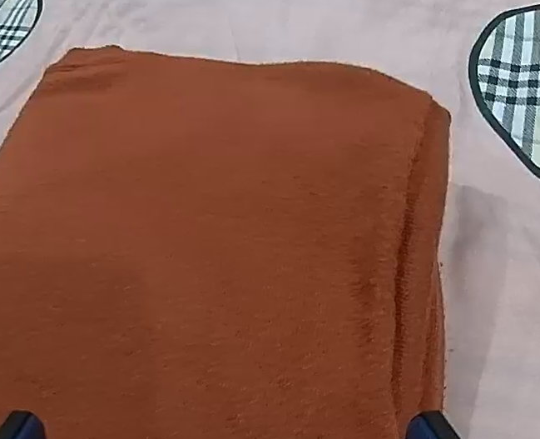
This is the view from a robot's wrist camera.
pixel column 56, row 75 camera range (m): 0.267
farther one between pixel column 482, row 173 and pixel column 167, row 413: pixel column 482, row 173
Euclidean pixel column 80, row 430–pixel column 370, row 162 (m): 0.132
